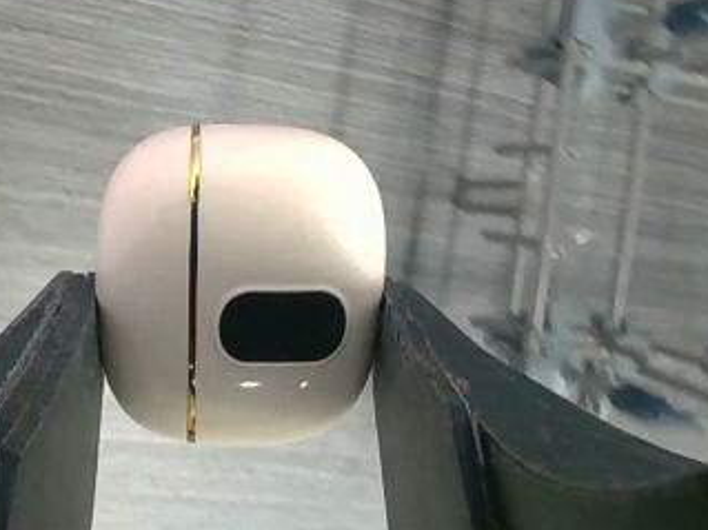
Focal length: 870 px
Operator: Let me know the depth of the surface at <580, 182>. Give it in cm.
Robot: 36.0 centimetres
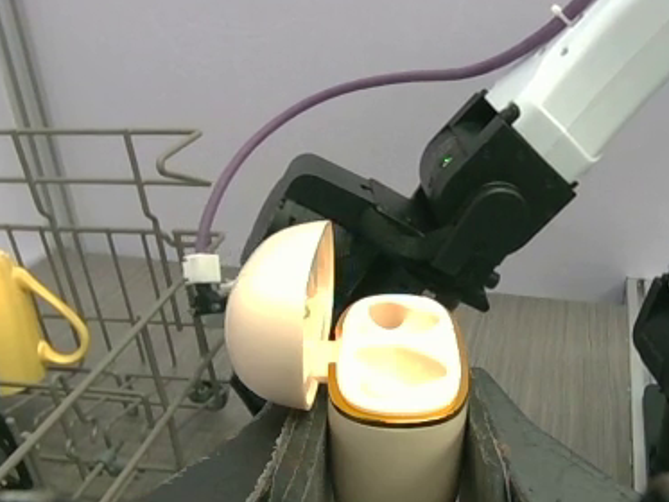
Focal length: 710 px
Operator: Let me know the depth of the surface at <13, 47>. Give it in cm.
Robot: 87.8 centimetres
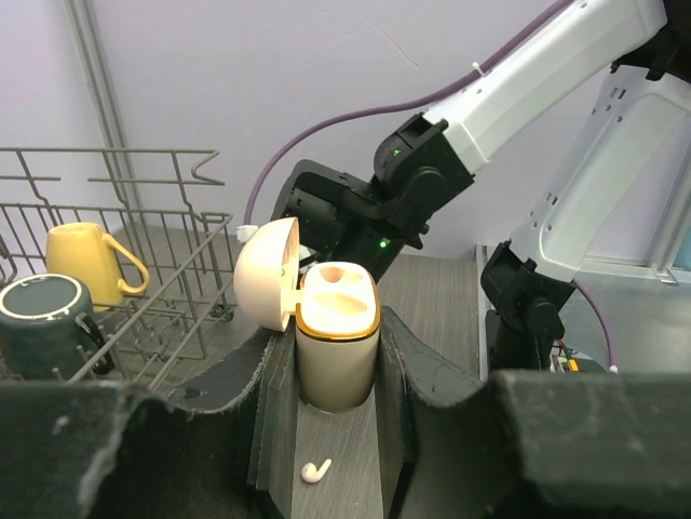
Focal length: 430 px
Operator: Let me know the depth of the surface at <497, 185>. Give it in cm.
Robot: 73.1 centimetres
